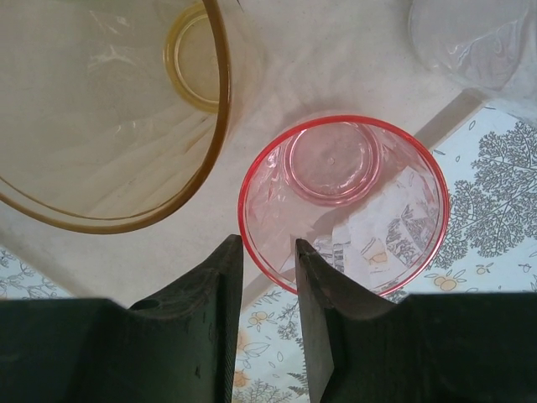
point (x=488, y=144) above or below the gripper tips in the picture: above
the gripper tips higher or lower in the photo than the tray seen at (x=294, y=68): lower
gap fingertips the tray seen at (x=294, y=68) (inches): 4.3
